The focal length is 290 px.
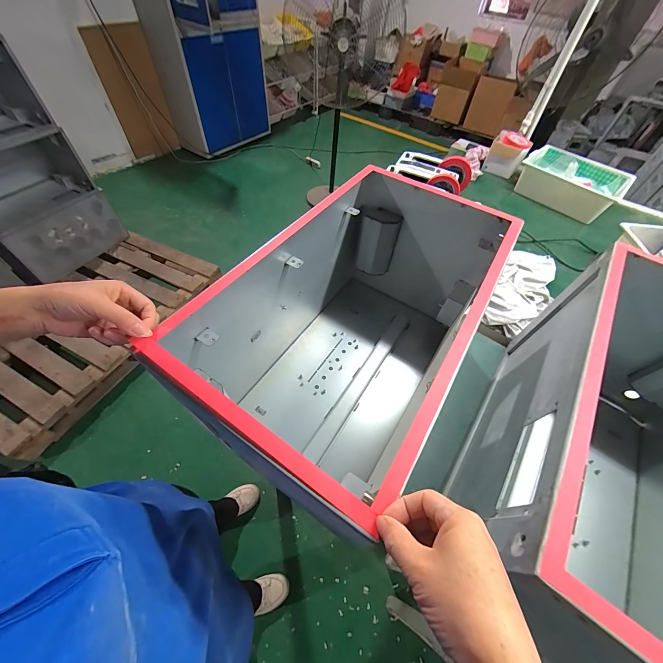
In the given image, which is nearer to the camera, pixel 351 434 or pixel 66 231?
pixel 351 434

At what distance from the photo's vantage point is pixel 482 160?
4.399 feet

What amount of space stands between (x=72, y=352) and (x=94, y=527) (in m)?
1.48

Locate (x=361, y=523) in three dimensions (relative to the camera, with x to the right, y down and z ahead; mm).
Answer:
(24, 153, 228)

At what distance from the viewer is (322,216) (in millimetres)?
484

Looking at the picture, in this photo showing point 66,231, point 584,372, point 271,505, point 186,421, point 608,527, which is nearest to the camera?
point 584,372

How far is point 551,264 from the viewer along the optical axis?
0.91 metres

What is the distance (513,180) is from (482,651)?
161.3cm

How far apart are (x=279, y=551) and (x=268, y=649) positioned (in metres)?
0.24

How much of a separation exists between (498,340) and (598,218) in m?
0.84

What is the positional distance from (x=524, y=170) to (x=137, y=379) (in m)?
1.94

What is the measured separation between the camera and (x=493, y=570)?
0.16 metres

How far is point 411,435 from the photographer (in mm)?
271

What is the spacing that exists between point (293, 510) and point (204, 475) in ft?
1.29

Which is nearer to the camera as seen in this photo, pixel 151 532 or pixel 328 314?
pixel 151 532

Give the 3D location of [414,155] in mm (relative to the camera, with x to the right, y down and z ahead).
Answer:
(297, -628, 1024)

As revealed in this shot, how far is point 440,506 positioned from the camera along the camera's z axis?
0.663ft

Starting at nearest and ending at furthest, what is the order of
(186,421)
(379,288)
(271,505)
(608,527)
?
(608,527)
(379,288)
(271,505)
(186,421)

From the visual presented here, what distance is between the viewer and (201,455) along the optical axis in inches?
47.42

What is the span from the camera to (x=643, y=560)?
464 mm

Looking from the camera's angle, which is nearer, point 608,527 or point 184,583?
point 184,583

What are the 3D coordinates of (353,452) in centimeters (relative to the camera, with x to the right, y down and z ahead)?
(4.5, 24.8, 59.0)

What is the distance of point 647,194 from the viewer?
5.569 ft
